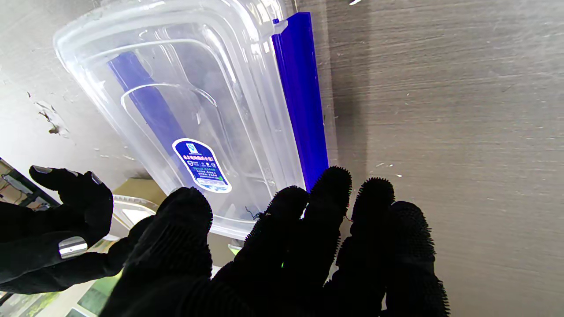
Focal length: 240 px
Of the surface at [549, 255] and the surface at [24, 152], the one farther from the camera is the surface at [24, 152].
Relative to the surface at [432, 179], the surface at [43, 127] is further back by 22.9 centimetres.
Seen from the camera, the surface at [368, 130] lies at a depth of 19.0 centimetres.
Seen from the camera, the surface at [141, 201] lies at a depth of 35.3 centimetres.
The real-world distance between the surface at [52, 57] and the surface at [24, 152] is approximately 46.8 centimetres.
